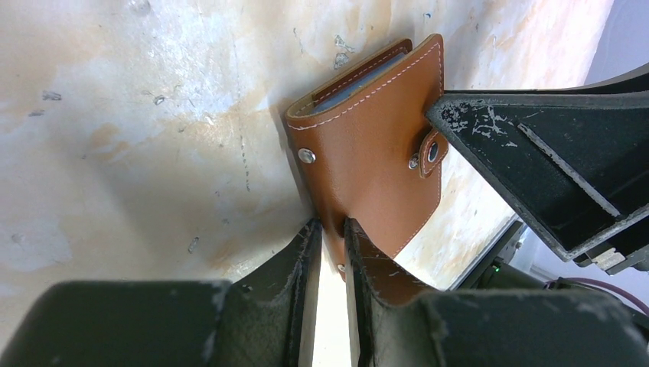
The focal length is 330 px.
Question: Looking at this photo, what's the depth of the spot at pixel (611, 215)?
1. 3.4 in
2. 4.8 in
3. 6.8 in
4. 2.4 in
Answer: 2

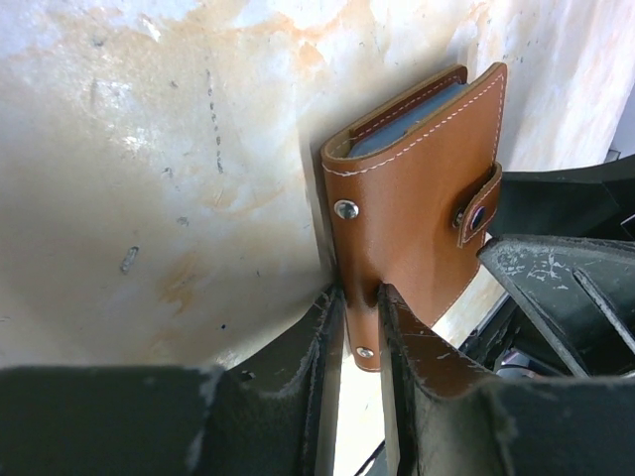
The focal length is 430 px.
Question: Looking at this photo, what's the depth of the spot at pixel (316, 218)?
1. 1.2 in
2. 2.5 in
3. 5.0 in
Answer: 3

